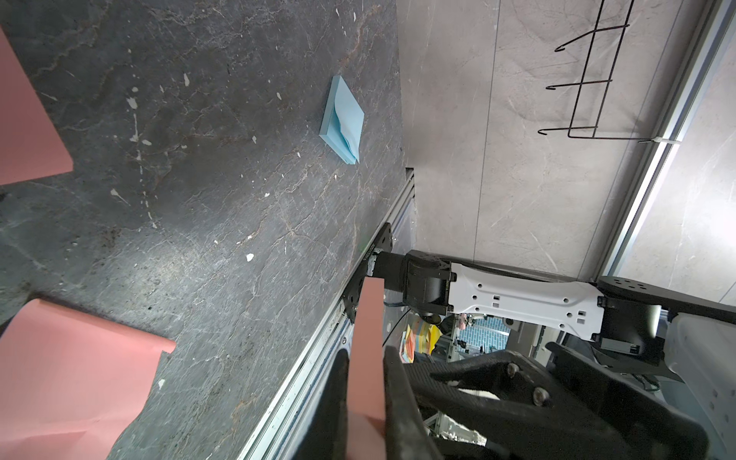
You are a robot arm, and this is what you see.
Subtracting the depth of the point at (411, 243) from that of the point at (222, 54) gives -0.555m.
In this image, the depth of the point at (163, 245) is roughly 0.165m.
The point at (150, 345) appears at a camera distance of 0.158m.
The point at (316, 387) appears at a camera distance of 0.354m.
